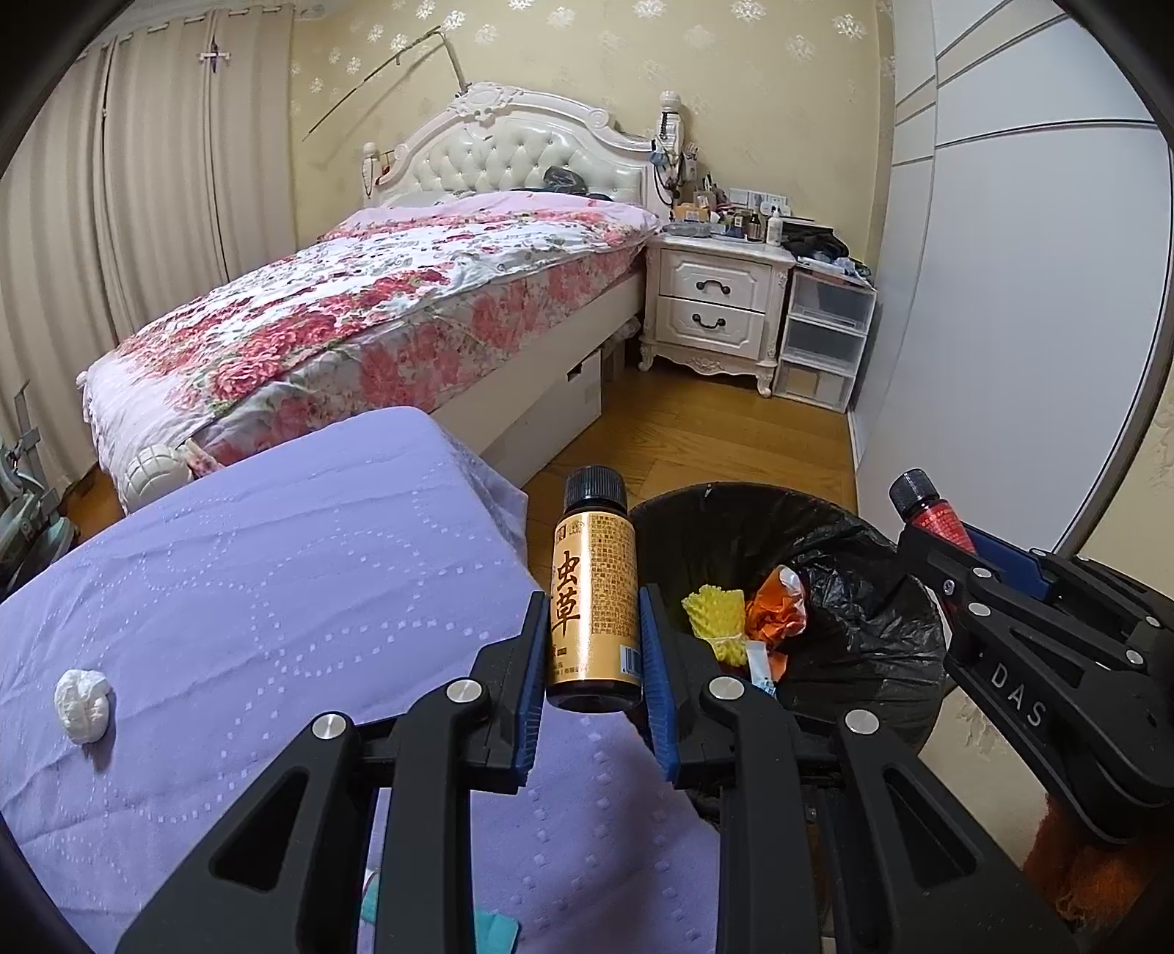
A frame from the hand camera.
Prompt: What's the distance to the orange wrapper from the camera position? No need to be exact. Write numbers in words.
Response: fourteen inches

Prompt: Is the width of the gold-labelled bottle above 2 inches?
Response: nope

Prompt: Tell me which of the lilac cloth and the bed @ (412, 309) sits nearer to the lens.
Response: the lilac cloth

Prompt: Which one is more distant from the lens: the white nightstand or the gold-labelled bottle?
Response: the white nightstand

